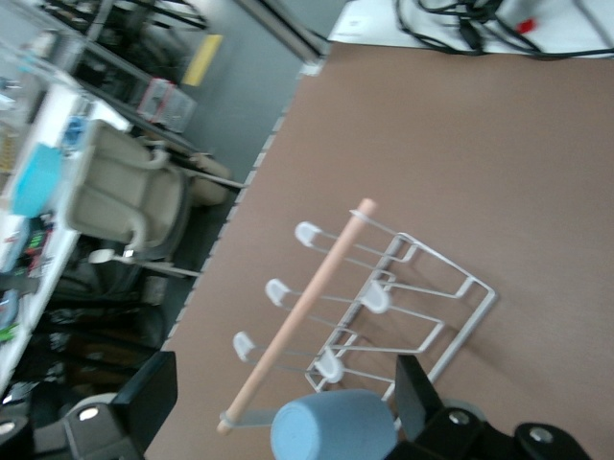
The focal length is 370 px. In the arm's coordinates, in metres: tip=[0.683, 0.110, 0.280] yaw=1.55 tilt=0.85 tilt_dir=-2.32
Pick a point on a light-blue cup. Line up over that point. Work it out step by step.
Light-blue cup: pixel (343, 424)
Going straight down, the gripper lands at: (484, 387)
Gap right in the image ≈ -0.077 m
Gap up in the image ≈ -0.028 m
Image right, in the arm's axes = (cos(yaw), sin(yaw)) = (cos(1.55), sin(1.55)) = (0.021, 1.000)
Image up, in the arm's axes = (-sin(yaw), cos(yaw)) = (-1.000, 0.021)
Move = gap right * image right + gap up * image up = -0.077 * (0.021, 1.000) + (-0.028) * (-1.000, 0.021) = (0.026, -0.078) m
Goal = tip + move = (0.683, 0.110) + (0.026, -0.078) = (0.709, 0.032) m
Distance to move = sqrt(0.026^2 + (-0.078)^2) = 0.082 m
Lined up before moving (within 0.02 m)? 0.082 >= 0.02, so no
